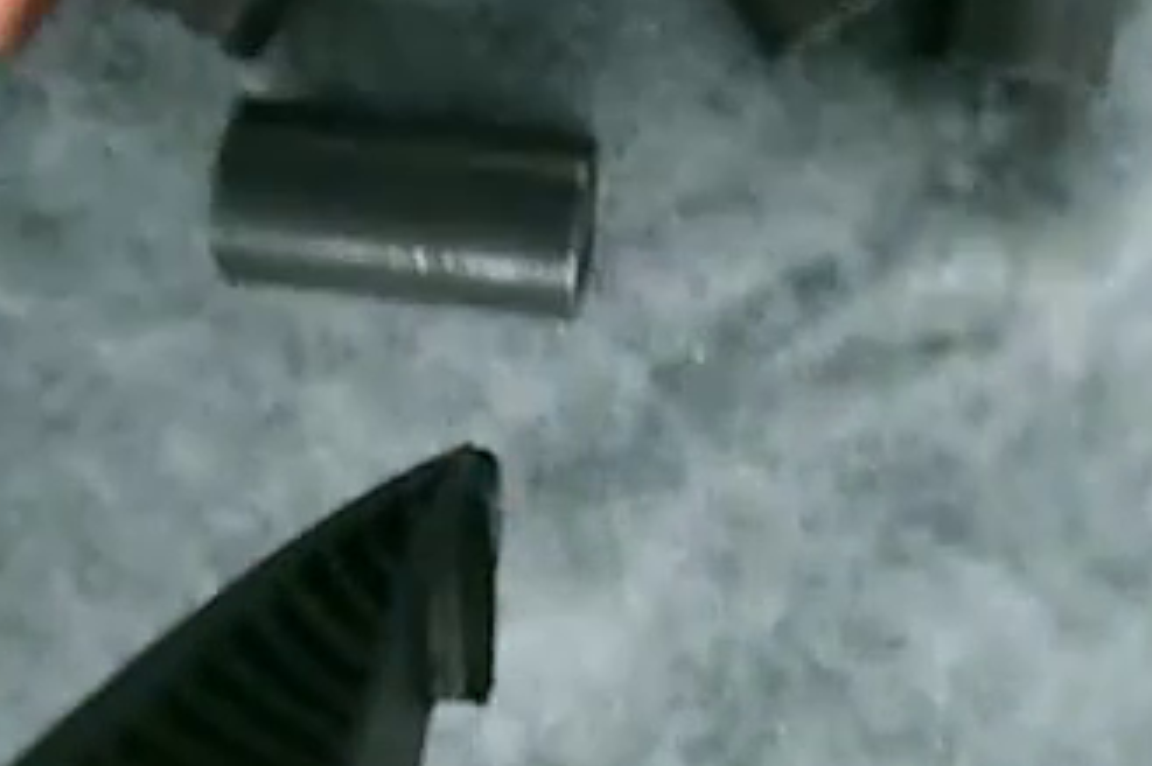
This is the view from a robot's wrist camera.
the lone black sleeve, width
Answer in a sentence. My estimate is 18mm.
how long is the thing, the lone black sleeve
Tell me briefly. Estimated 35mm.
